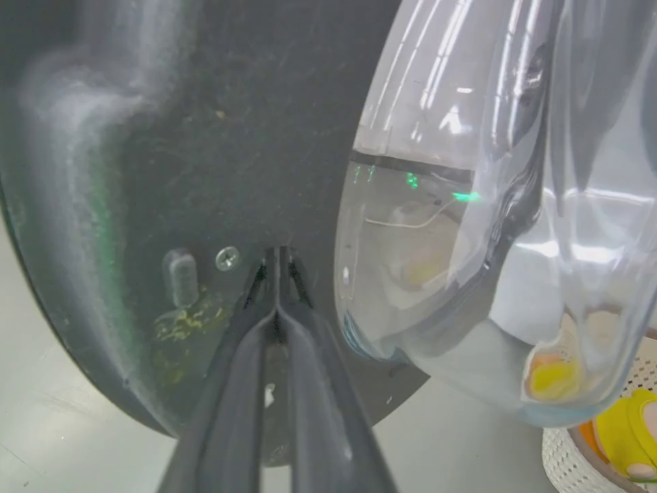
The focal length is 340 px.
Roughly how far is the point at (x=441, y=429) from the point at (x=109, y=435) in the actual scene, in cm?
Roughly 57.4 cm.
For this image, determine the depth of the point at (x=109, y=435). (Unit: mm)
It's 559 mm away.
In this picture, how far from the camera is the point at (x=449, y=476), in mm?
It's 503 mm away.
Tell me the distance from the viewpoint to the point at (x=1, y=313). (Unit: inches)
The camera is 26.9 in from the point at (x=1, y=313).
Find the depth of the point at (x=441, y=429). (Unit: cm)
About 55.2 cm from the camera.
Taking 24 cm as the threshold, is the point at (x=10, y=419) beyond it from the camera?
yes
